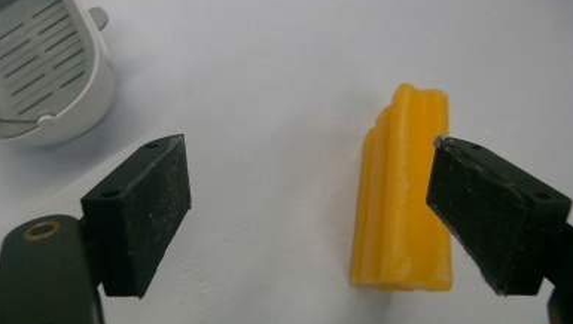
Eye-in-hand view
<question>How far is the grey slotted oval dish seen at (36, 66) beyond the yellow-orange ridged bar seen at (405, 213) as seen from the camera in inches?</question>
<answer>~2.5 inches</answer>
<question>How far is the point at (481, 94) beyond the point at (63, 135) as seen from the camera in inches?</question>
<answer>~2.7 inches</answer>
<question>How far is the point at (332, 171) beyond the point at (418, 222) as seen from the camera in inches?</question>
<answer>~3.3 inches</answer>
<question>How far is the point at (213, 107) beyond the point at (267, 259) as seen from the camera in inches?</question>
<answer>~1.6 inches</answer>
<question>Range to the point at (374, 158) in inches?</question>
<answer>~7.8 inches</answer>
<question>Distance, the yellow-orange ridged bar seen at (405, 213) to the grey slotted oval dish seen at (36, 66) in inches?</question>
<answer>~9.6 inches</answer>
